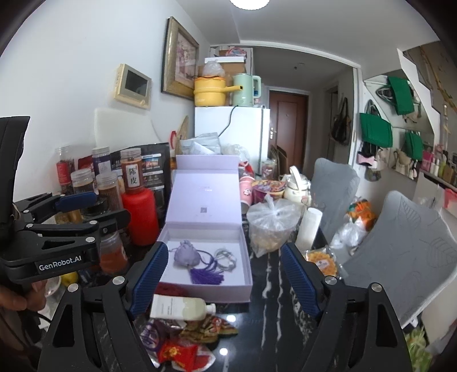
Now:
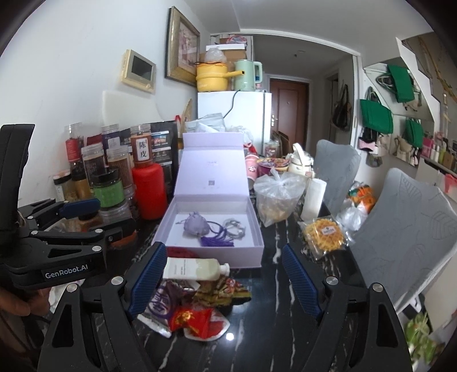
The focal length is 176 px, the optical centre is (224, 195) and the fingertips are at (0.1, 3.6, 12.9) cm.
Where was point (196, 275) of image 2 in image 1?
[182, 316]
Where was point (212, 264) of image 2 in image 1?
[198, 304]
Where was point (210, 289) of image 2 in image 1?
[196, 326]
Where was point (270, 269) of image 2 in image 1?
[259, 304]
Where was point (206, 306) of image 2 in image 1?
[193, 342]
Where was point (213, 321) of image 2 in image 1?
[199, 355]
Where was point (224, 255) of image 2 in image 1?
[212, 292]
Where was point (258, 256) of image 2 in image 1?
[246, 293]
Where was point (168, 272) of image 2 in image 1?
[156, 311]
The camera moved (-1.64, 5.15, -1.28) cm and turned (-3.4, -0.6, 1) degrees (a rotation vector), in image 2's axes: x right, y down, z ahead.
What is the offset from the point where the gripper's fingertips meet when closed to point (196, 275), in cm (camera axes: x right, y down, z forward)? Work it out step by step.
In image 1: (182, 316)
Lens distortion: too large to triangulate
Estimated depth ≈ 24.0 cm
Right of the camera ≈ -4.3 cm
Down from the camera ≈ 11.9 cm
From the fingertips = (right, down, depth) − fingertips = (-4.3, 11.9, 24.0) − (0.1, 3.6, 12.9) = (-4.4, 8.3, 11.1) cm
Between the fingers? no
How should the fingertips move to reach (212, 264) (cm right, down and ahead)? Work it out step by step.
In image 1: (198, 304)
Lens distortion: too large to triangulate
Estimated depth ≈ 26.4 cm
Right of the camera ≈ -2.0 cm
Down from the camera ≈ 10.9 cm
From the fingertips = (right, down, depth) − fingertips = (-2.0, 10.9, 26.4) − (0.1, 3.6, 12.9) = (-2.1, 7.3, 13.5) cm
Between the fingers? no
